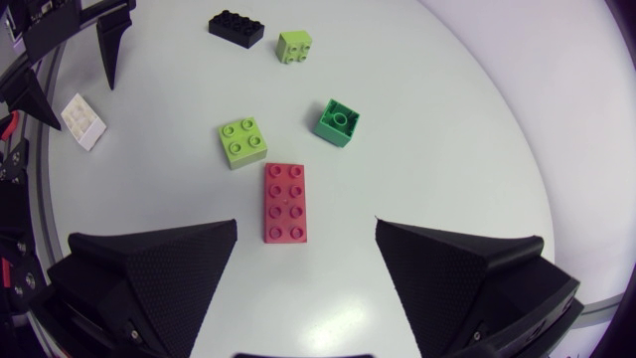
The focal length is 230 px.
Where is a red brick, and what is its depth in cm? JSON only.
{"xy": [285, 203], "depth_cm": 17.0}
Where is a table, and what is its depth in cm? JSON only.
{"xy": [427, 118], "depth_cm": 26.8}
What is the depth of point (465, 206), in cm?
23.7
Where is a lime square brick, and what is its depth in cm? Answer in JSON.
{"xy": [243, 142], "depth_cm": 16.8}
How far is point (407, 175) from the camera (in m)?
0.22
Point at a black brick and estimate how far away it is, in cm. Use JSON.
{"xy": [237, 28], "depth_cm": 21.1}
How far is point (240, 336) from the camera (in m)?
0.13
